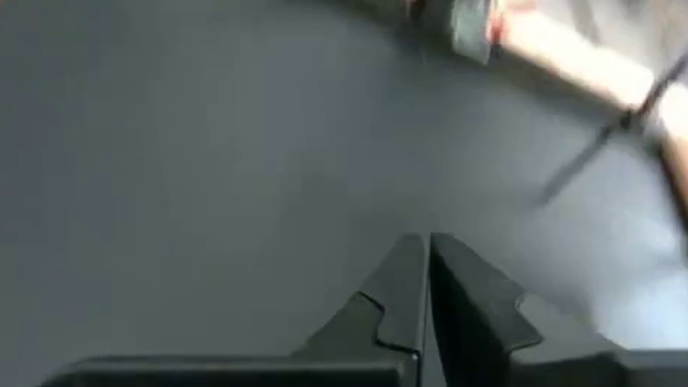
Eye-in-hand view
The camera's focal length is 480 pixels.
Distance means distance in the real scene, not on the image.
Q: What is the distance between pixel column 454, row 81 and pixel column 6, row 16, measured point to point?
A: Straight line: 15.5 inches.
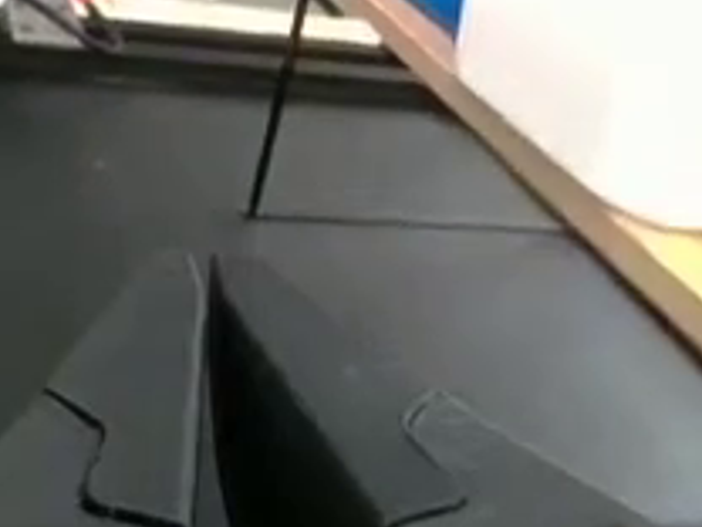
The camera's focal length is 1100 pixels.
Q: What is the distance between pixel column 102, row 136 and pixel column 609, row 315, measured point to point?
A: Straight line: 11.8 inches.
